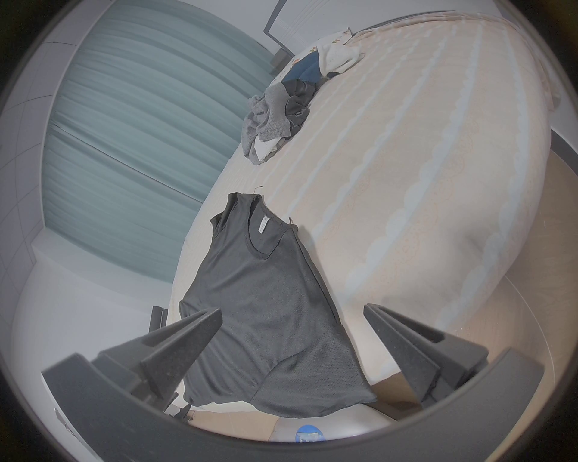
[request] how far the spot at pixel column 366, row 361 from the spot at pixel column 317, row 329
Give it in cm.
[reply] 5 cm
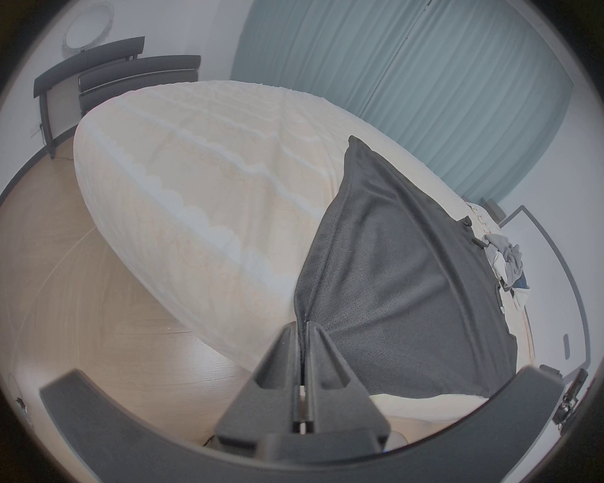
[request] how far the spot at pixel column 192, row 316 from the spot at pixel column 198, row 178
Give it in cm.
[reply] 11 cm
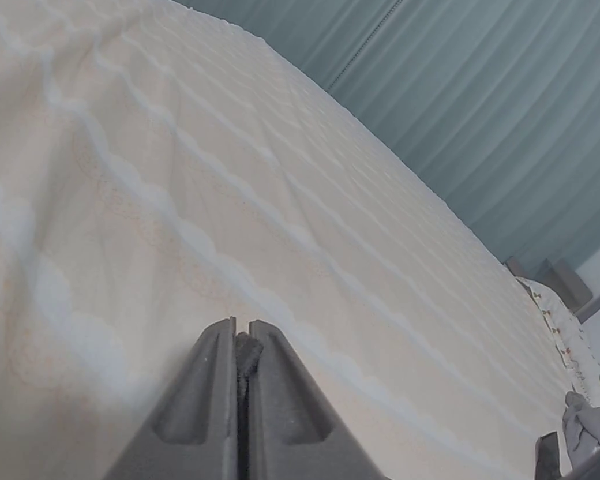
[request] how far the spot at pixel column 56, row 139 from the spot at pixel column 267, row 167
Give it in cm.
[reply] 18 cm
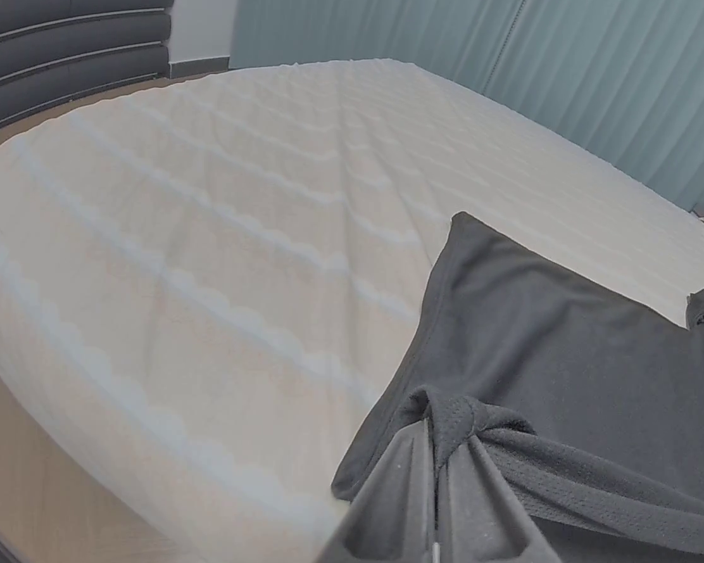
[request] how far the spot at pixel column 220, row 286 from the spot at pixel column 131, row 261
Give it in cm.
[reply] 7 cm
